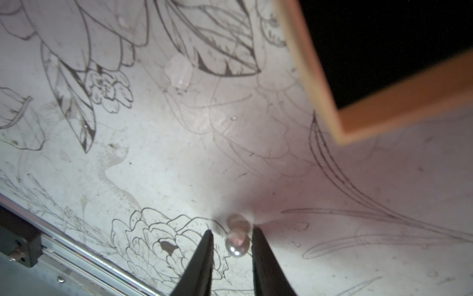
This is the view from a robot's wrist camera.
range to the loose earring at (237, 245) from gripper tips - 0.004 metres
